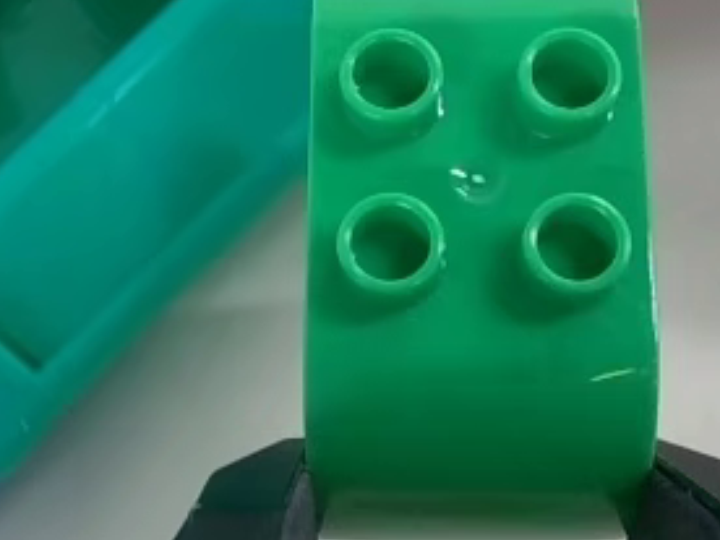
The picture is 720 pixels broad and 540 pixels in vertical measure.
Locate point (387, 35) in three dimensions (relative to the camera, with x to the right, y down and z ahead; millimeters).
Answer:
(2, -20, 92)

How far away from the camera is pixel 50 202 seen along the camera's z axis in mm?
141

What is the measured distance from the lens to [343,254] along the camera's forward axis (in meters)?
0.088

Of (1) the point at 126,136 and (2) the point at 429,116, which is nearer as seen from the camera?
(2) the point at 429,116

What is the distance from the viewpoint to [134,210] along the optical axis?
14.4 centimetres

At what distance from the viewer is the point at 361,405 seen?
0.284 feet

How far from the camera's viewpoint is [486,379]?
86 mm

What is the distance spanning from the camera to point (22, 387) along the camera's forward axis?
14.3cm

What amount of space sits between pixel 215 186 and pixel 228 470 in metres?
0.070

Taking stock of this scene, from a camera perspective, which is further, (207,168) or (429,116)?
(207,168)

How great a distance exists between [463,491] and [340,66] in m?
0.038

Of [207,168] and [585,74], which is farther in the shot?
[207,168]

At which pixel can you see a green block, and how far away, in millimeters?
(478, 254), 89 millimeters

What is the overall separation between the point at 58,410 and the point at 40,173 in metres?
0.033

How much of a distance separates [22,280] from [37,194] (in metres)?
0.012

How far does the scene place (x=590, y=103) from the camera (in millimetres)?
89

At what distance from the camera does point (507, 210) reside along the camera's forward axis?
89 mm

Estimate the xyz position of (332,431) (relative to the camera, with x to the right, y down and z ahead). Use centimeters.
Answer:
(-0.2, 1.4, 8.7)
